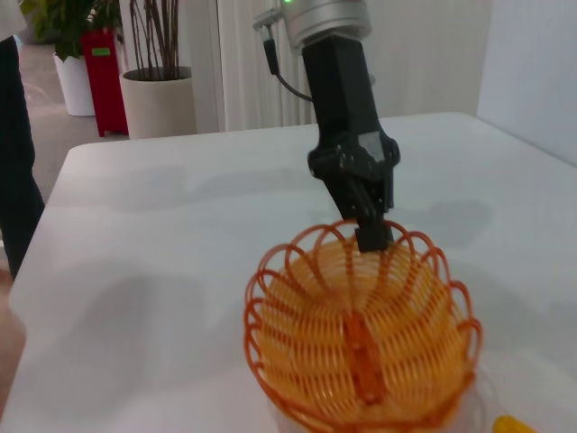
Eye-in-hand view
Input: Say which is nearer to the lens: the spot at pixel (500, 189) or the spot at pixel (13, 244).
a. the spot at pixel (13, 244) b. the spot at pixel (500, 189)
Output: b
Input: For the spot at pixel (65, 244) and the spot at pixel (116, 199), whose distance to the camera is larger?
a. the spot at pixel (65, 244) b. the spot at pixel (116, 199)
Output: b
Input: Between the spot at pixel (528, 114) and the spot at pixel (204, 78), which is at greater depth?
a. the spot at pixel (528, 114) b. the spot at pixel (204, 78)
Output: b
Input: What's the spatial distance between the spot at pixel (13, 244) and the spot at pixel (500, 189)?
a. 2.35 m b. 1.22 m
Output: b
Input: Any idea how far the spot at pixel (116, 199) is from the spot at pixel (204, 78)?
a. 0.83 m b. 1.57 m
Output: b
